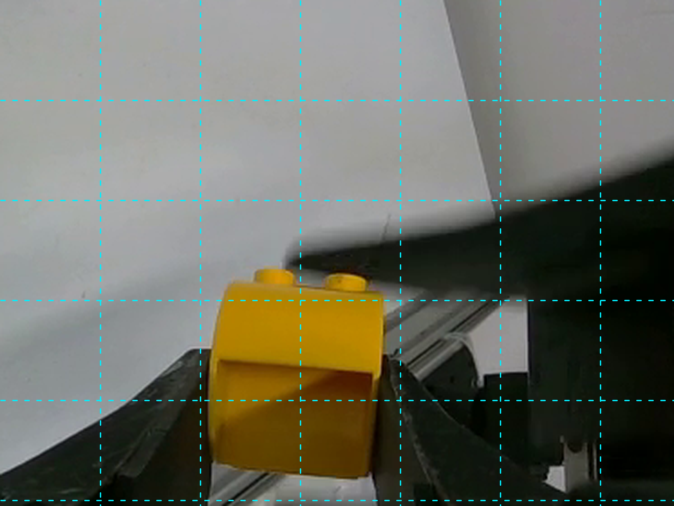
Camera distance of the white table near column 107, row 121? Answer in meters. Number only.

0.446

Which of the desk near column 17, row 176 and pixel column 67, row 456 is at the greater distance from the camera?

desk near column 17, row 176

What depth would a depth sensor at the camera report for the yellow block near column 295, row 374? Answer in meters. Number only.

0.133

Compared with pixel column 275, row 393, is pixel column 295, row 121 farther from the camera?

yes

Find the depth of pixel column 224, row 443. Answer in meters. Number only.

0.136

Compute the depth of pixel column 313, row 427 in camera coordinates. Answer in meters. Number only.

0.135

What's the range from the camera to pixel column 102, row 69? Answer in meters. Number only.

0.448

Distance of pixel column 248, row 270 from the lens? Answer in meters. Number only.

0.520

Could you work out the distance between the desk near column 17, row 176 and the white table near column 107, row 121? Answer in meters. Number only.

0.074

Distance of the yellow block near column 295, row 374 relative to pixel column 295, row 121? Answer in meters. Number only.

0.471

